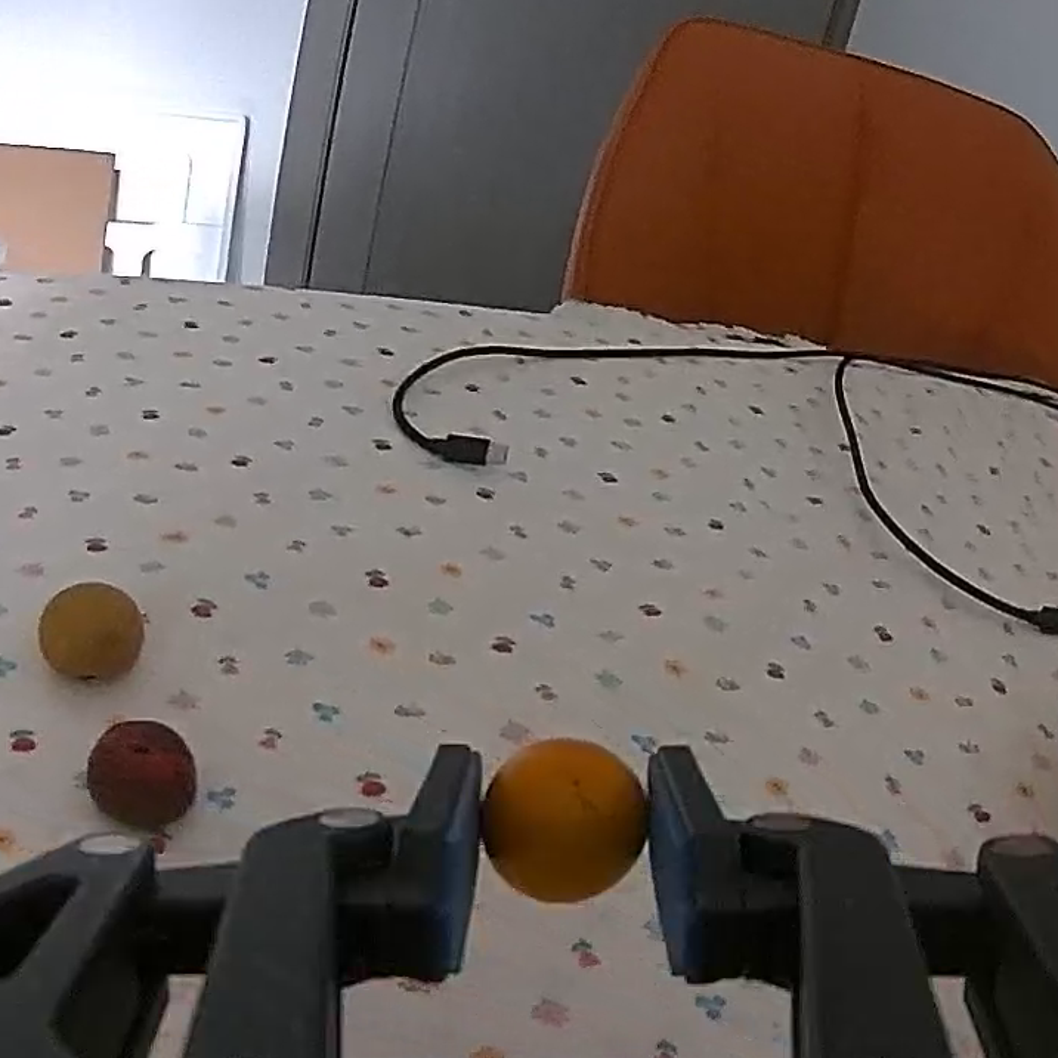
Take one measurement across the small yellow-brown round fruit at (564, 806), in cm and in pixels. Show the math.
Physical size ~ 2.1 cm
Opposite edges: (564, 739), (564, 903)
Size in pixels = 903 - 739 = 164 px
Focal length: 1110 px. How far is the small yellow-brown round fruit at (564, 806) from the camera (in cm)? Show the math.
Distance from the camera = focal length * physical size / size in pixels = 1110 * 2.1 / 164 = 14.2 cm
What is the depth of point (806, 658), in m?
0.363
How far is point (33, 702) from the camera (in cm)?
26.1
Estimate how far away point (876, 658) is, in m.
0.373
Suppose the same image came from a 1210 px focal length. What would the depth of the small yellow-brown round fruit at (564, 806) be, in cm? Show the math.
Distance from the camera = focal length * physical size / size in pixels = 1210 * 2.1 / 164 = 15.5 cm
